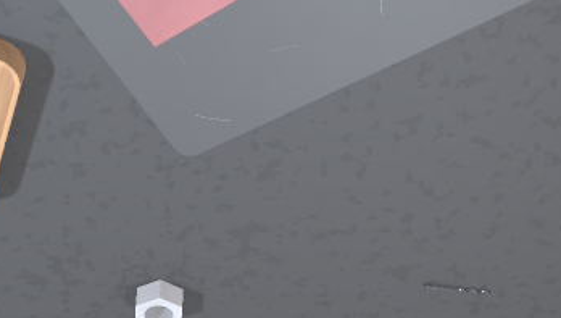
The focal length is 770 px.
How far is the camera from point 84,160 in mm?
459

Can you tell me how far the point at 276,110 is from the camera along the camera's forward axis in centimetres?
44.6

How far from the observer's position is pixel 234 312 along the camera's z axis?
55.7cm

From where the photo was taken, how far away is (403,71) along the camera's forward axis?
0.437 meters

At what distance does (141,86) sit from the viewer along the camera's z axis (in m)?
0.428
